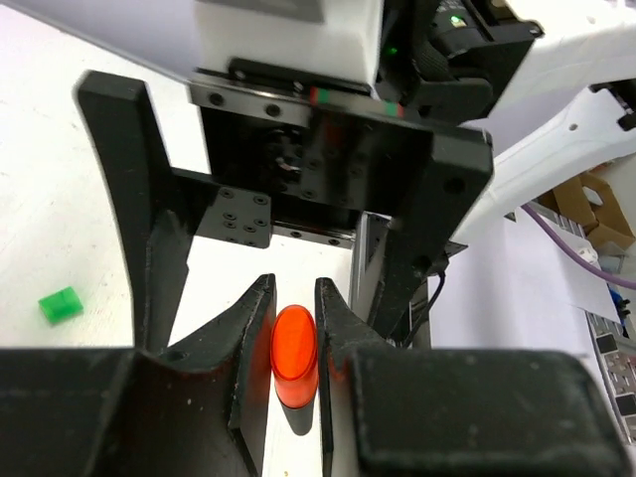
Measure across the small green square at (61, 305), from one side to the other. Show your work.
Real size: about 2.7 cm
Edges: (55, 293), (67, 318)
Size in pixels = sqrt((67 - 55)^2 + (318 - 293)^2) = 28 px
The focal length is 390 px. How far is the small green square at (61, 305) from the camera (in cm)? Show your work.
Distance = focal length * real size / size in pixels = 390 * 2.7 / 28 = 37.6 cm
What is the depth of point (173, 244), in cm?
16.7
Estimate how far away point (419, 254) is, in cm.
14.2
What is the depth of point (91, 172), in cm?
47.0
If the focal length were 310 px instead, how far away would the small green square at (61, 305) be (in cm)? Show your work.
Distance = focal length * real size / size in pixels = 310 * 2.7 / 28 = 29.9 cm
